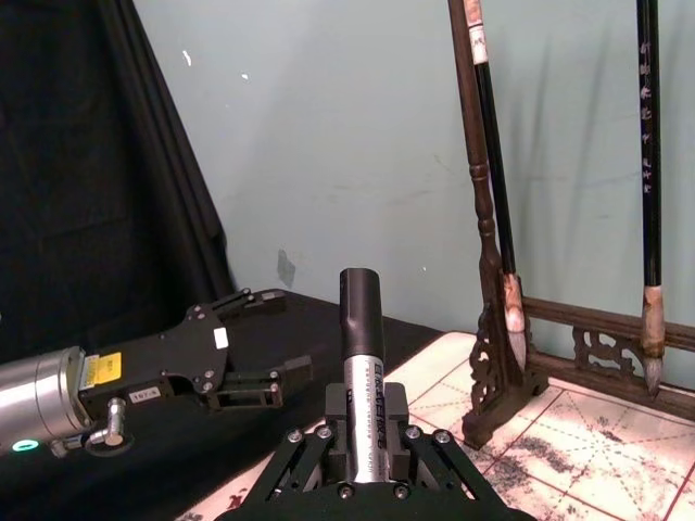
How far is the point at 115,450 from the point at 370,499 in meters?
0.242

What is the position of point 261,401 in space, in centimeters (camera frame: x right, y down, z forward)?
(-5.6, 9.4, 28.5)

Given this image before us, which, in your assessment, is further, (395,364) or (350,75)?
(350,75)

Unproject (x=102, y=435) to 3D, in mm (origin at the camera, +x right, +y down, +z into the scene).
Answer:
(-150, 108, 262)

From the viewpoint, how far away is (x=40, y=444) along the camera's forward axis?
0.903 ft

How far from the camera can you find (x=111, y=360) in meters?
0.296

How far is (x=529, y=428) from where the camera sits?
33.6 cm

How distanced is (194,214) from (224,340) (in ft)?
2.191

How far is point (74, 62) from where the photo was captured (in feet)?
2.690

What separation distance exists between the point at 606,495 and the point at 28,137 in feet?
3.173

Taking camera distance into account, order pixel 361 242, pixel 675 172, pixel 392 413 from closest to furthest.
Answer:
pixel 392 413 < pixel 675 172 < pixel 361 242

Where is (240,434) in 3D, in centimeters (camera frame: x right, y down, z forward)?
(-10.2, 17.1, 41.9)

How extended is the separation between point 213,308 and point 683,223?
0.361m

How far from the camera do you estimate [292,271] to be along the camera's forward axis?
30.96 inches

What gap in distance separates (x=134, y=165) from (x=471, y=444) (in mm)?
855

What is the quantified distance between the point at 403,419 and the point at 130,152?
92.3 centimetres

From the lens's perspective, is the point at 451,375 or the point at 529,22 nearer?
the point at 529,22

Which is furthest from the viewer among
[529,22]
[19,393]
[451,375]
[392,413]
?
[451,375]

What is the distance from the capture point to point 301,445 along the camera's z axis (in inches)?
5.45

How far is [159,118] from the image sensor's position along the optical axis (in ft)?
2.859

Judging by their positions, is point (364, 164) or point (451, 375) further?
point (364, 164)

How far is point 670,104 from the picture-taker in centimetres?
29.1

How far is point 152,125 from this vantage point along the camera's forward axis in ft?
2.833
